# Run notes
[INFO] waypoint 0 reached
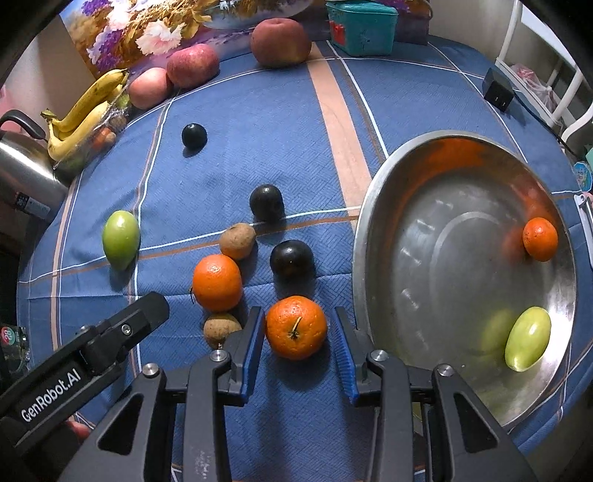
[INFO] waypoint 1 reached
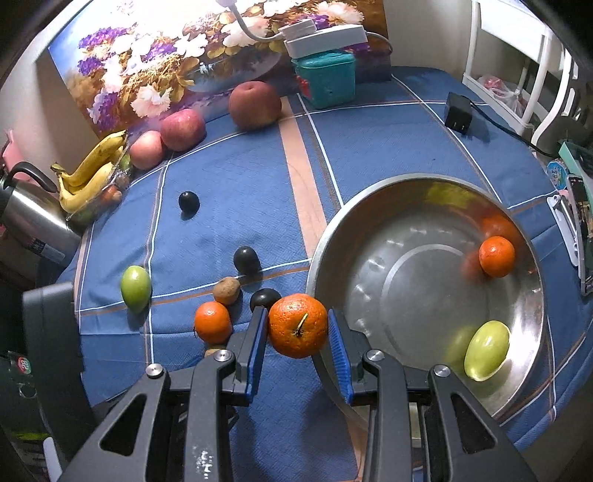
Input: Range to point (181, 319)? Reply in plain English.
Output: Its depth is about 20.5cm.
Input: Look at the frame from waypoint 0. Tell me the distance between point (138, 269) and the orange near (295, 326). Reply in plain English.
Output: My estimate is 15.6cm.
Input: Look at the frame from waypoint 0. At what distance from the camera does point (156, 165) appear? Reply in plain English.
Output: About 20.1cm.
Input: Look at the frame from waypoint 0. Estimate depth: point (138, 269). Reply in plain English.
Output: Maybe 17.1cm.
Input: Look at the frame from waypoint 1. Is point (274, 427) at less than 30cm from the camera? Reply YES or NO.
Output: YES
